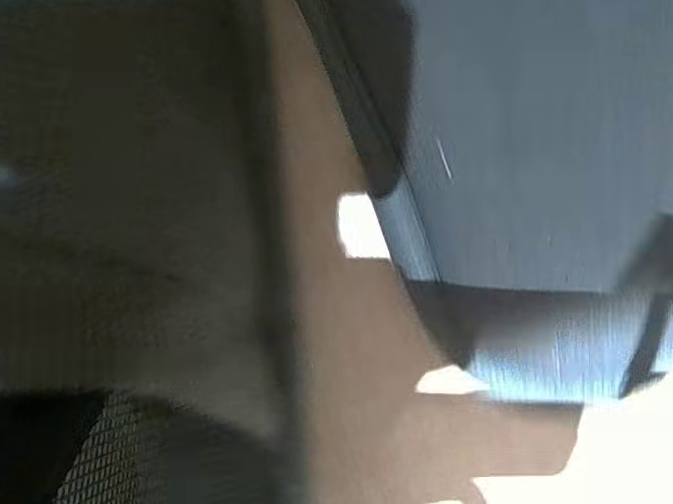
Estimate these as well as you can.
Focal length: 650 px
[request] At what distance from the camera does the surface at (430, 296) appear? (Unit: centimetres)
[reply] 14.1 centimetres
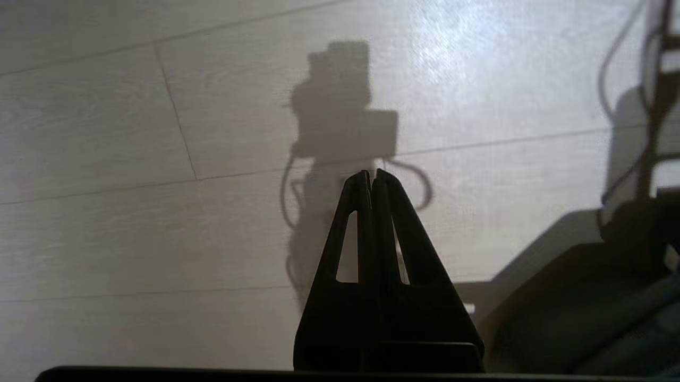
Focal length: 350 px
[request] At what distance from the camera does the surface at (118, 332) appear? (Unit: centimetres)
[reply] 63.0 centimetres
